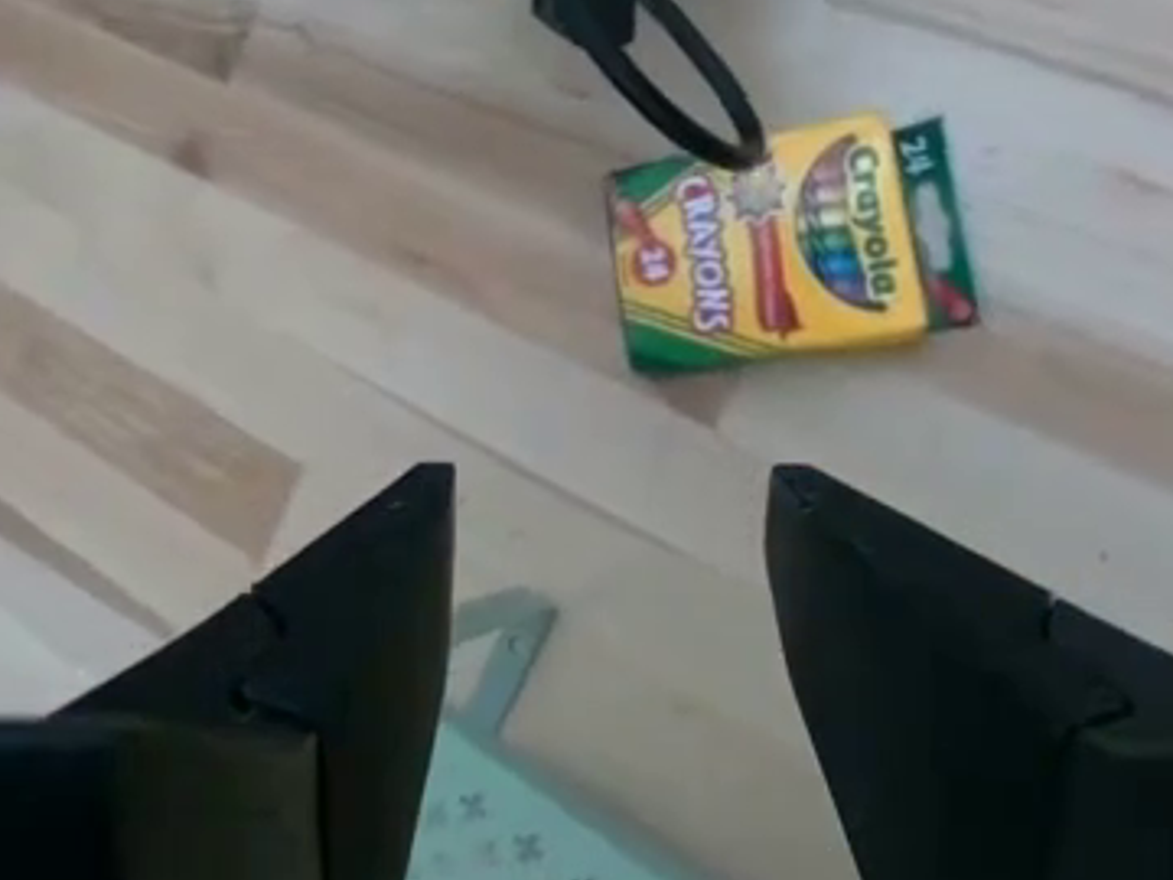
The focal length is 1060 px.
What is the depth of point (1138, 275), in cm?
33.4
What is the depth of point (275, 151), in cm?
46.1
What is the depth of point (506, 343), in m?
0.411
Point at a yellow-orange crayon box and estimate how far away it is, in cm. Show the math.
Position in the image: (767, 268)
Edge pixels: (618, 264), (909, 225)
Apparent size = √((909 − 618)² + (264 − 225)²) = 294 px
True size ≈ 9.5 cm
Depth = focal length × true size / apparent size = 1060 × 9.5 / 294 = 34.3 cm
